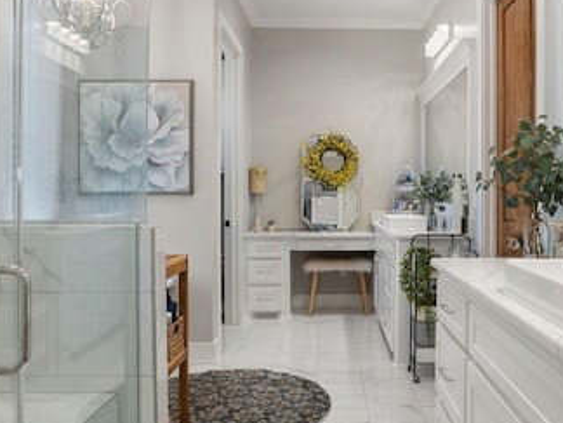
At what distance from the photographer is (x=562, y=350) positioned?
876mm

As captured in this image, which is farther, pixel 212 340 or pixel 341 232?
pixel 341 232

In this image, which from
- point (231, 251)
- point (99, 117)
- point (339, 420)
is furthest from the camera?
point (231, 251)

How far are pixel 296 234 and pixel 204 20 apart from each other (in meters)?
1.99

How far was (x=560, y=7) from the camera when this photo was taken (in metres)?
2.10

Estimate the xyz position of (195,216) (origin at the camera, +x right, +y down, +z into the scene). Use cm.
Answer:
(-57, 4, 396)

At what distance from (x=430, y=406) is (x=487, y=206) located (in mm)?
1222

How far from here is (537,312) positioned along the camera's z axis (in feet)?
3.69

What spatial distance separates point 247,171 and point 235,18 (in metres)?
1.37

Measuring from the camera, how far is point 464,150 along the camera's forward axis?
150 inches

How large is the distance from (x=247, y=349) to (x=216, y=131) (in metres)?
1.61

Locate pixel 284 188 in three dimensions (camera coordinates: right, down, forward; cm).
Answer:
(4, -22, 559)

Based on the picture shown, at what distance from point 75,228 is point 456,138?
118 inches

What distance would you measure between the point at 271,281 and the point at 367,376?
177 cm

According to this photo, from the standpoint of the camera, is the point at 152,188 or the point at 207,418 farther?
the point at 152,188

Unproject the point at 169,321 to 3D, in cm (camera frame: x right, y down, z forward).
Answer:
(-46, 46, 243)

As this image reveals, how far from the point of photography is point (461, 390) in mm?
1711

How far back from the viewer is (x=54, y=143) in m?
1.83

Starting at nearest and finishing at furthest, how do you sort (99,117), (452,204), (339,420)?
(99,117)
(339,420)
(452,204)

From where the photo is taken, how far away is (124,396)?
6.56 feet

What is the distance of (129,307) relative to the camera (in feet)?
6.67

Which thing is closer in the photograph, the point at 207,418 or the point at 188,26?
the point at 207,418

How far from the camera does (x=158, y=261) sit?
2.12m
